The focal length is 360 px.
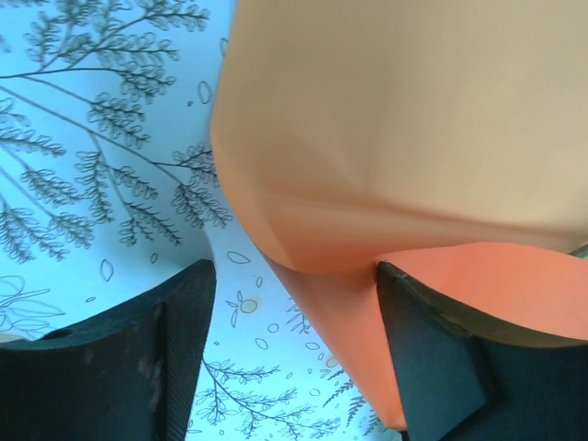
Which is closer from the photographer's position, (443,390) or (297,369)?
(443,390)

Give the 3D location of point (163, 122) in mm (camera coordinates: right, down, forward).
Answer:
(-42, -32, 118)

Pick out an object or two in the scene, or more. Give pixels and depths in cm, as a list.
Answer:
- curled paper (404, 138): 15.4 cm

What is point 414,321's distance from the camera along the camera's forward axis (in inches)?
3.94

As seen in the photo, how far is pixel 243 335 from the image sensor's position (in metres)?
0.179

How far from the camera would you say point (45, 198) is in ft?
0.381

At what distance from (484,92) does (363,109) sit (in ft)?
0.202

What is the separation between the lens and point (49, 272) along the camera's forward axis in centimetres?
12.9

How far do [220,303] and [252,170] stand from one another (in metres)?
0.065

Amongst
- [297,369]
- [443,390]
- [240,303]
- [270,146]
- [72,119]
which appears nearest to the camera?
[443,390]

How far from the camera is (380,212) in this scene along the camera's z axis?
170mm

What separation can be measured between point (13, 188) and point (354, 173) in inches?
4.79

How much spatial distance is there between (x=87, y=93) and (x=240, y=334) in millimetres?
124

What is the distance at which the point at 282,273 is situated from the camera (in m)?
0.167

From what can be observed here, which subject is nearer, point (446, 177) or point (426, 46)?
point (426, 46)

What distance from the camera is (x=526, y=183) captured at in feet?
0.650

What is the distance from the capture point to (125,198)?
0.412 ft

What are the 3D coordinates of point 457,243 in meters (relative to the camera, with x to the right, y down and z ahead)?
(0.094, 0.012, 0.203)
